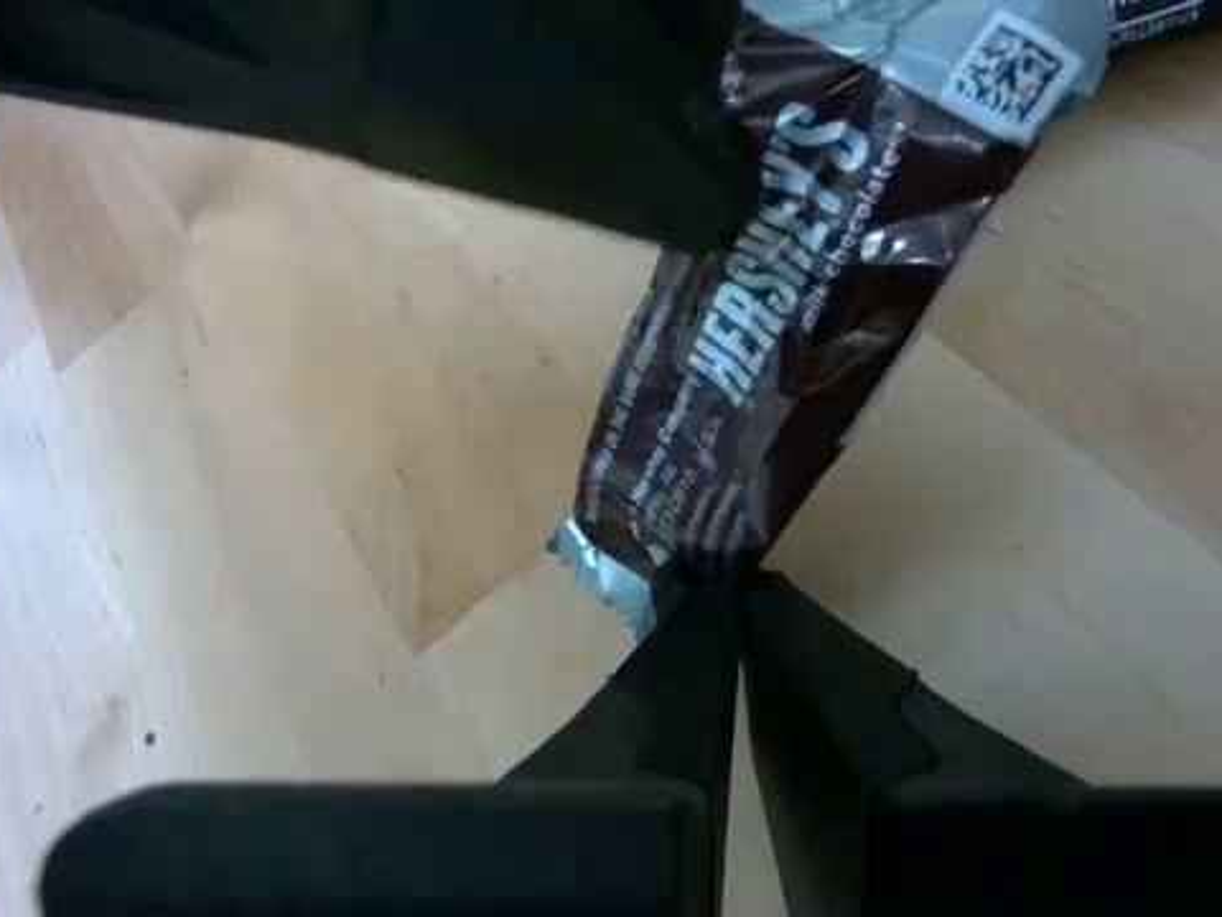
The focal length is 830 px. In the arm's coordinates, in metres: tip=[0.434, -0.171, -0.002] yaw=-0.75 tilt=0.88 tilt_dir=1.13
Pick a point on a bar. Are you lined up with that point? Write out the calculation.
Bar: at (785, 304)
Going straight down, the gripper lands at: (740, 610)
Gap right in the image ≈ 0.015 m
Gap up in the image ≈ 0.022 m
Image right, in the arm's axes = (cos(yaw), sin(yaw)) = (cos(-0.75), sin(-0.75)) = (0.732, -0.682)
Image up, in the arm's axes = (-sin(yaw), cos(yaw)) = (0.682, 0.732)
Move = gap right × image right + gap up × image up = 0.015 × (0.732, -0.682) + 0.022 × (0.682, 0.732) = (0.026, 0.006) m
Target = tip + move = (0.434, -0.171) + (0.026, 0.006) = (0.460, -0.165) m
Length of the move = √(0.026² + 0.006²) = 0.027 m
Lined up (within 0.02 m)? 0.027 ≥ 0.02, so no
